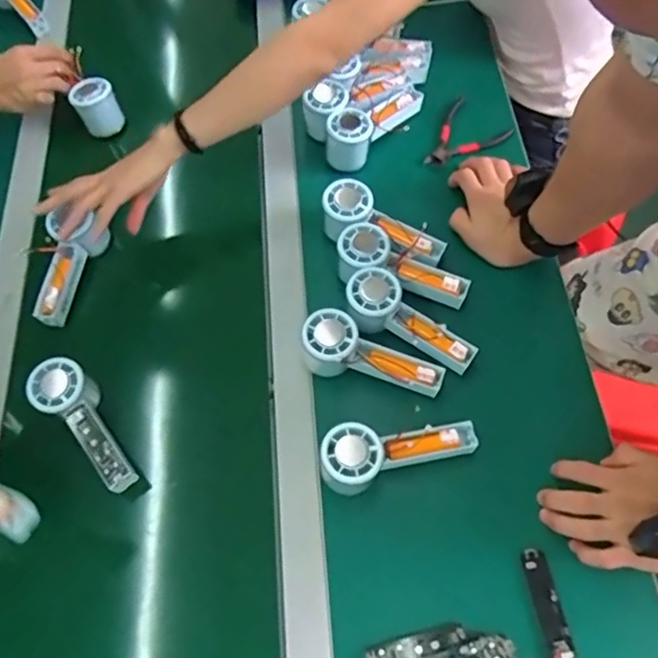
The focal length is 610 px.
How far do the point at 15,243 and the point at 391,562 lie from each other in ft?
2.034

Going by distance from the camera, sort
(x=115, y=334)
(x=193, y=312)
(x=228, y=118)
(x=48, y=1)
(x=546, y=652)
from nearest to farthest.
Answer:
(x=546, y=652) → (x=228, y=118) → (x=115, y=334) → (x=193, y=312) → (x=48, y=1)

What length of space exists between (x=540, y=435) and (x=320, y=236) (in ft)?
1.126

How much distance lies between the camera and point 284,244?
29.67 inches

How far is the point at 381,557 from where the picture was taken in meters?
0.583

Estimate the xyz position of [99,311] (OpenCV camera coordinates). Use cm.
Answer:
(-28.2, -2.2, 75.1)

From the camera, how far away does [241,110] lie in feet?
2.225

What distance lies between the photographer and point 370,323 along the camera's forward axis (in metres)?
0.663

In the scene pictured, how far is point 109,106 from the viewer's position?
830 millimetres

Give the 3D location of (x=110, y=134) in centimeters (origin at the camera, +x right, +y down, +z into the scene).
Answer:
(-30.8, -27.4, 85.9)

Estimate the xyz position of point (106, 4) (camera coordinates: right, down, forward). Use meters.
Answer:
(-0.435, -0.636, 1.196)

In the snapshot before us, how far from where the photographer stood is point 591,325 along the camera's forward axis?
68.6 centimetres

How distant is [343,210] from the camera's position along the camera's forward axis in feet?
2.287

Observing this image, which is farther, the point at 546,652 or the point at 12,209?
the point at 12,209

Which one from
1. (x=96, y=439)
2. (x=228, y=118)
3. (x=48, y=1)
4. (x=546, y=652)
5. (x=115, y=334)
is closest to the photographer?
(x=546, y=652)

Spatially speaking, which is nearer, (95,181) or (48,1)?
(95,181)

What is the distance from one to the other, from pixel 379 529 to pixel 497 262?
0.325 meters

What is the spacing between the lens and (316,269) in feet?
2.410

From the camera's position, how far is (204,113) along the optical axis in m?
0.675

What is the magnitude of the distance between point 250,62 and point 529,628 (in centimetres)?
63.1

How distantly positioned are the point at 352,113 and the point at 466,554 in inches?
20.85

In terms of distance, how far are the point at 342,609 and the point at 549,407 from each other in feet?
0.949

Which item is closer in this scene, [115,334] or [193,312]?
[115,334]
